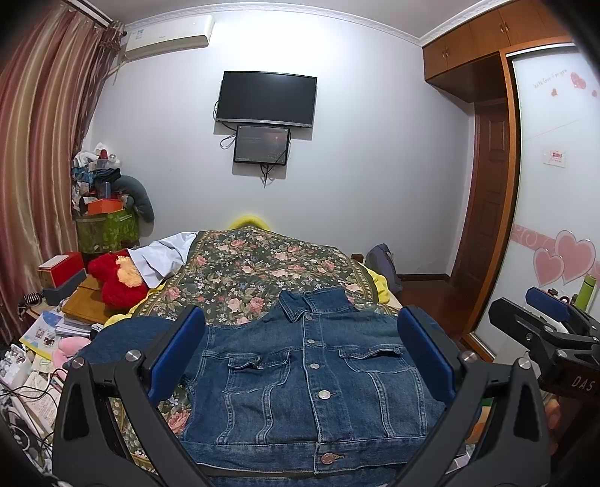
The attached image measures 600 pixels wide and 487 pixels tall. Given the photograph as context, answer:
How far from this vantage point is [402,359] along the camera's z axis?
380 millimetres

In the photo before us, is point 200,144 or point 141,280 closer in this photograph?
point 141,280

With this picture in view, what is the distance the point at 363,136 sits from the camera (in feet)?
5.68

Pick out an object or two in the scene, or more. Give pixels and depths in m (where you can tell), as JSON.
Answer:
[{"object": "red plush toy", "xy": [116, 277], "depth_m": 0.576}, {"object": "sliding door", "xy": [551, 187]}, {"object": "flowered bedspread", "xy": [254, 270]}, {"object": "white garment", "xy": [161, 255], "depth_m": 0.811}, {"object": "blue denim jacket", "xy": [311, 378], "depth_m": 0.302}]

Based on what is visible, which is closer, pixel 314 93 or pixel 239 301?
pixel 239 301

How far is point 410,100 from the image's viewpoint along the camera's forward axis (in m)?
1.67

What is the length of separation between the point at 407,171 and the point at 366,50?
121.5 centimetres

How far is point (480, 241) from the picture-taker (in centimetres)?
172.5

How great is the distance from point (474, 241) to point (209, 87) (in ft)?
9.10

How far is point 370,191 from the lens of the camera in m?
1.87

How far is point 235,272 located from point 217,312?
25.3 centimetres

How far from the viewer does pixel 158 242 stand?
0.96 meters

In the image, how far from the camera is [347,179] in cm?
182.1

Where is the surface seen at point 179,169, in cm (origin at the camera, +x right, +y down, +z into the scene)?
(-97.5, -58.1, 161.0)

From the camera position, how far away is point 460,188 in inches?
78.18

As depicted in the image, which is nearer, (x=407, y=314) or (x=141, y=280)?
(x=407, y=314)

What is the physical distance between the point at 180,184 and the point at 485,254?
108.75 inches

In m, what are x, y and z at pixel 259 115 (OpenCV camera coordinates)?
(-0.308, -0.942, 1.522)
